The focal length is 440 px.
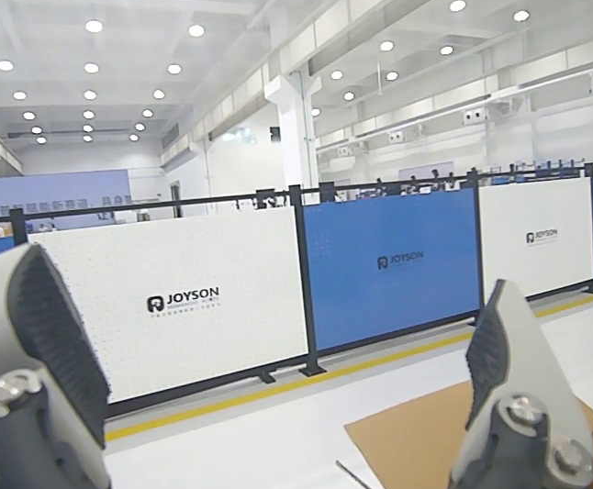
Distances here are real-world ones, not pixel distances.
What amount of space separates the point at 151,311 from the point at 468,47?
309.83 inches

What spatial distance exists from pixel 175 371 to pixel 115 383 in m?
0.326

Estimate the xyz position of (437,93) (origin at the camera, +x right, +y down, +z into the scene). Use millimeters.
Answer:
(2511, -2707, 8029)

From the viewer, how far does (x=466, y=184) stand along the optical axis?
3153 millimetres

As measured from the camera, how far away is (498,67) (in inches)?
305.83

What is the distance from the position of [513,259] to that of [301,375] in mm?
1877

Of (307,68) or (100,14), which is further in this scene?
(307,68)

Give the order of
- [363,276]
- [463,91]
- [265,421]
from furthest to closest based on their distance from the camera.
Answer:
[463,91] → [363,276] → [265,421]

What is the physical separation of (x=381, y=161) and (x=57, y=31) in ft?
19.467

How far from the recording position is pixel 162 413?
2302 mm

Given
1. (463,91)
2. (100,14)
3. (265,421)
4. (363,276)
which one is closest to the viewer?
(265,421)

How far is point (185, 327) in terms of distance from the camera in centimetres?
239.5

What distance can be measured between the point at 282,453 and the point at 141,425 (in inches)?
31.82

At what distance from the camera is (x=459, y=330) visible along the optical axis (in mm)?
3225

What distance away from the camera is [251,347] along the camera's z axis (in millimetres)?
2563

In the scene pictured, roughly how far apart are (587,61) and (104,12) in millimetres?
7492

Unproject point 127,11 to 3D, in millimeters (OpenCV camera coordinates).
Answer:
(-2582, -3573, 6569)

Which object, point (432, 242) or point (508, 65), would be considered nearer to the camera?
point (432, 242)

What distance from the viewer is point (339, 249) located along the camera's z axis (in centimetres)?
276.7

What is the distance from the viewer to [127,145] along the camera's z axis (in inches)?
304.11

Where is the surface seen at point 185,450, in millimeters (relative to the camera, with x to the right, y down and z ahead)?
(-502, 941, 1937)

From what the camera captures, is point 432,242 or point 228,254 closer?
point 228,254

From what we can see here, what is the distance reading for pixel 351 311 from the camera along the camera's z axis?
2833 mm
